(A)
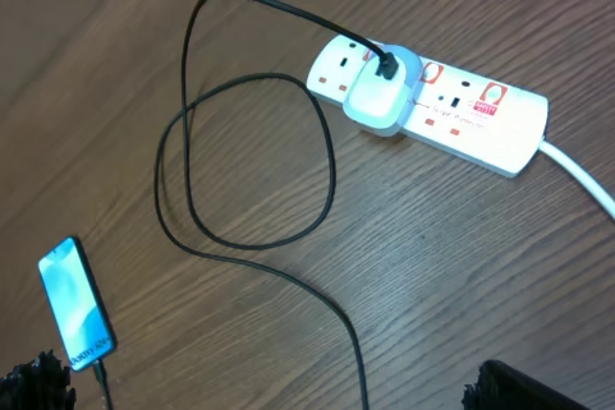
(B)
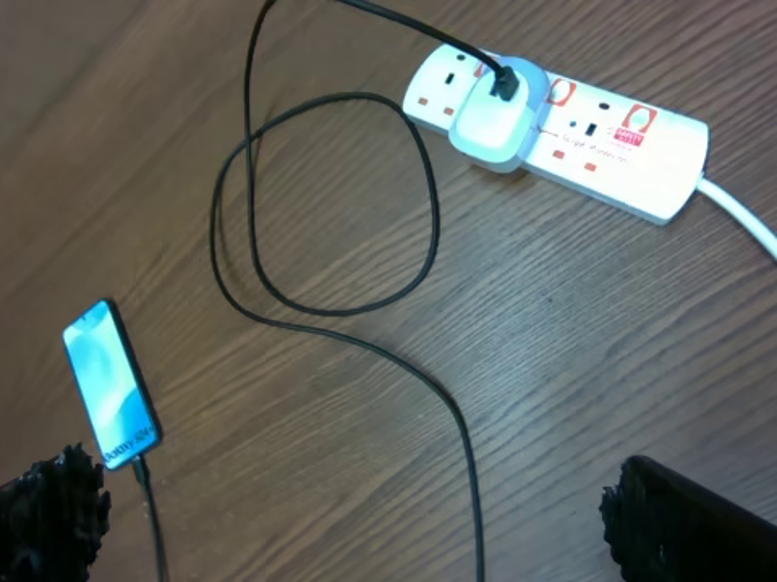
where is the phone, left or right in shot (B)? left
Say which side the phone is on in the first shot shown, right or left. left
